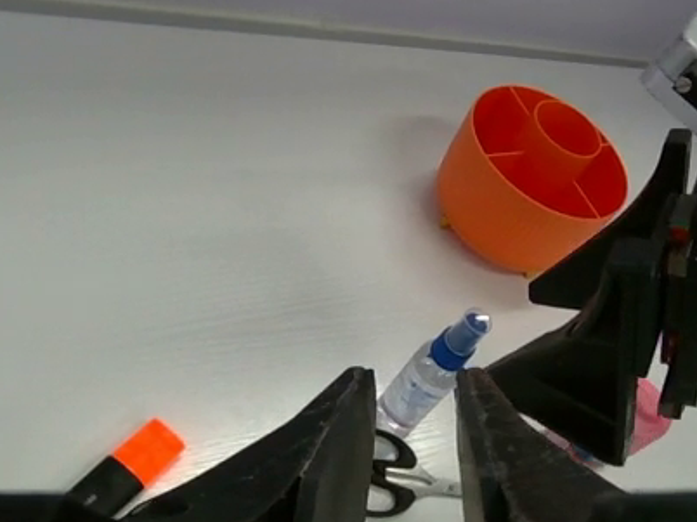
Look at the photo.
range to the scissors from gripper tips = 31.0 centimetres
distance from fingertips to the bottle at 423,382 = 26.5 centimetres
